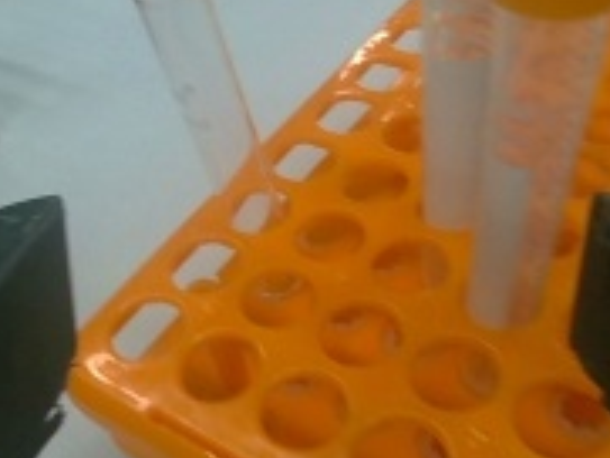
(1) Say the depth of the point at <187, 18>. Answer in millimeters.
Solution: approx. 154 millimeters
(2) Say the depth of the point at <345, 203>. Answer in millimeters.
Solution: approx. 191 millimeters
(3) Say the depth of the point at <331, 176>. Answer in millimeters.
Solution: approx. 200 millimeters
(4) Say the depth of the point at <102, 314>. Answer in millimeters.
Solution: approx. 176 millimeters
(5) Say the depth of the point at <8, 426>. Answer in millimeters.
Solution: approx. 78 millimeters
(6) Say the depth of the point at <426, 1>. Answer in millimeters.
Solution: approx. 154 millimeters
